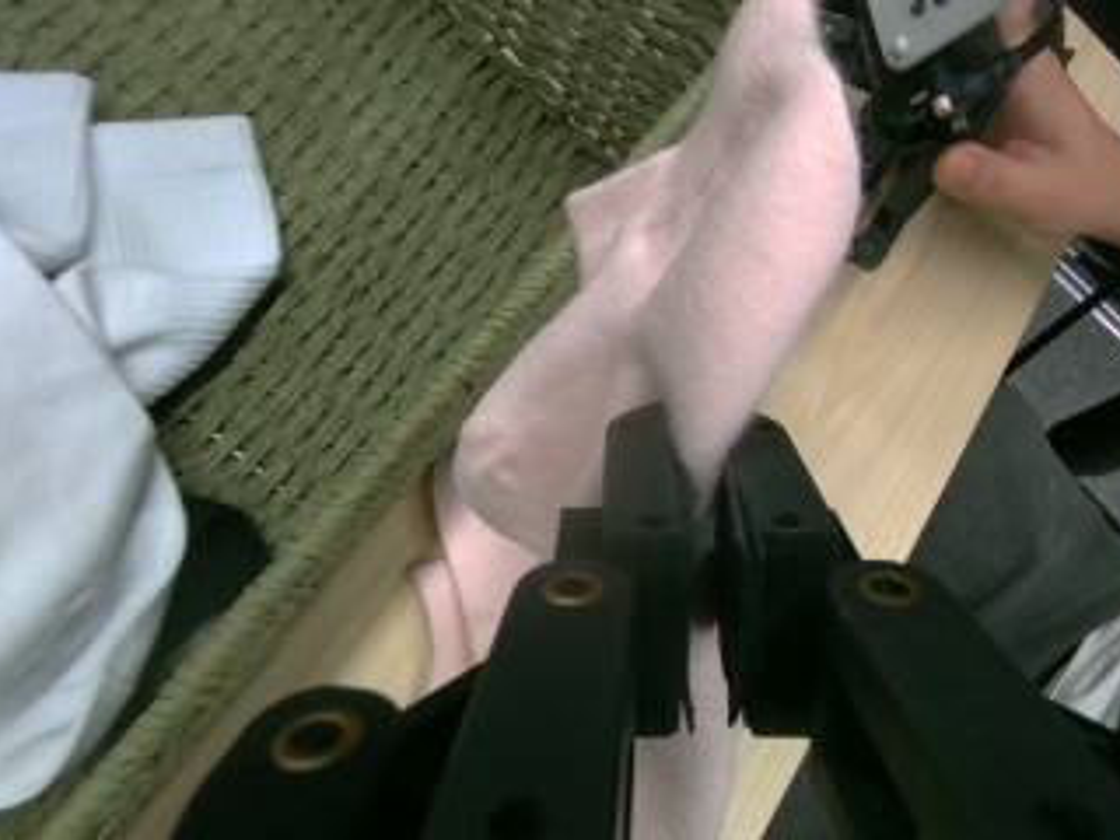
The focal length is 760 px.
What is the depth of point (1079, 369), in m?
1.338
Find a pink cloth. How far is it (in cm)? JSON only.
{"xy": [715, 225], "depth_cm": 9.4}
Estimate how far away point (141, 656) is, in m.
0.217
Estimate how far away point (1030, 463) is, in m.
0.461
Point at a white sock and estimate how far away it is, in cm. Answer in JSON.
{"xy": [29, 509], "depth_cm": 20.2}
